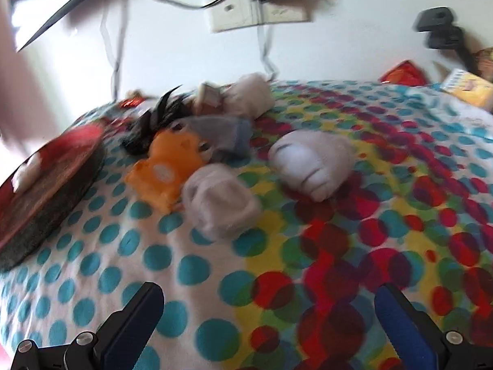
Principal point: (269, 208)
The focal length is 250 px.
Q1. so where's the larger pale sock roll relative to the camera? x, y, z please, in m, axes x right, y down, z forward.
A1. 0.028, -0.033, 0.159

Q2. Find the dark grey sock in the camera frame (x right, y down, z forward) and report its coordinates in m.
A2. -0.046, -0.073, 0.230

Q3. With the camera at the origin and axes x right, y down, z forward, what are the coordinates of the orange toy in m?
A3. -0.080, -0.036, 0.181

